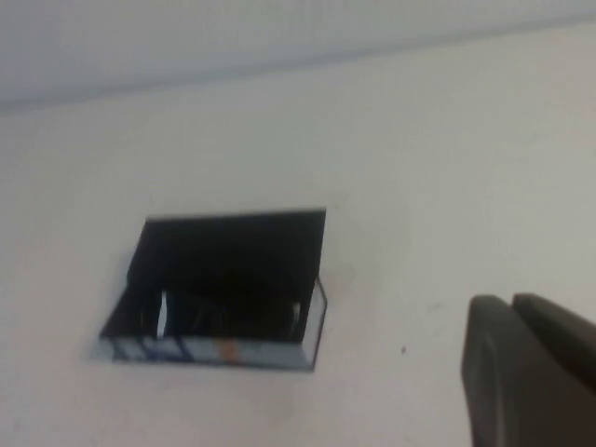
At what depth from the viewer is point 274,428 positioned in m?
0.375

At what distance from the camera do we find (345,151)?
0.576 meters

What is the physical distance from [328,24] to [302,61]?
0.060 m

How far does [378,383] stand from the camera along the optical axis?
381 mm

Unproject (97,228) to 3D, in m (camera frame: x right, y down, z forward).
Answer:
(-0.199, -0.001, 0.581)

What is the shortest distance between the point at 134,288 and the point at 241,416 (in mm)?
141

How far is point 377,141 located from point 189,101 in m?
0.278

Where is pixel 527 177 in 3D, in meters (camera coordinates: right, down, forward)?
(0.206, -0.045, 0.489)

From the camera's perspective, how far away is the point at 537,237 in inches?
17.25

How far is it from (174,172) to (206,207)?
8.2 cm

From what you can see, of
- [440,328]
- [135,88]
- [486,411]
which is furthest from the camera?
[135,88]

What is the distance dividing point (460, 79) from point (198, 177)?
0.306 m

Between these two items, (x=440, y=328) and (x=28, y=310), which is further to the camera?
(x=28, y=310)

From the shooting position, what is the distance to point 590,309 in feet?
1.261

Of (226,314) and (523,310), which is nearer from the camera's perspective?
(523,310)

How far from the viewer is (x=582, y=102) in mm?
543

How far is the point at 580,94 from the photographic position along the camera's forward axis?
553 millimetres

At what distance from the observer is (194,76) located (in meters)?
0.762

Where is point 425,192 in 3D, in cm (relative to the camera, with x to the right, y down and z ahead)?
(12.1, -3.4, 50.5)

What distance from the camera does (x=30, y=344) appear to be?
19.16 inches

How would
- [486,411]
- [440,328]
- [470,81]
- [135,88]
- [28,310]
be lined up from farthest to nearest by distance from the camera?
[135,88], [470,81], [28,310], [440,328], [486,411]

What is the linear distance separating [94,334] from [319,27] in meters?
0.452

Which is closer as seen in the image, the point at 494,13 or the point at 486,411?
the point at 486,411
